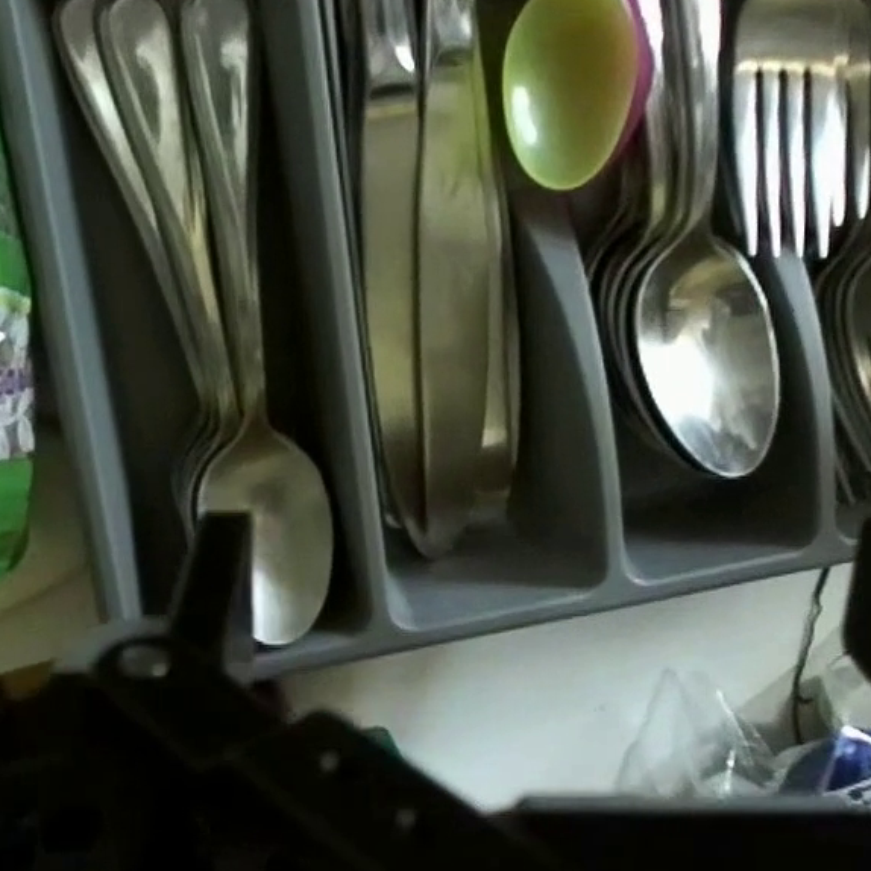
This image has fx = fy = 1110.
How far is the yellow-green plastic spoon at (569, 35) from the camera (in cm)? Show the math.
Actual span ≈ 3.2 cm
Endpoints: (511, 29), (638, 44)
Span in pixels = √((638 - 511)² + (44 - 29)²) = 128 px
Distance = focal length · actual span / span in pixels = 1110 · 3.2 / 128 = 27.8 cm
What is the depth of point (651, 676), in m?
0.36
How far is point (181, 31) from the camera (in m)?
0.28
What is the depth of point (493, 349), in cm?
31.2
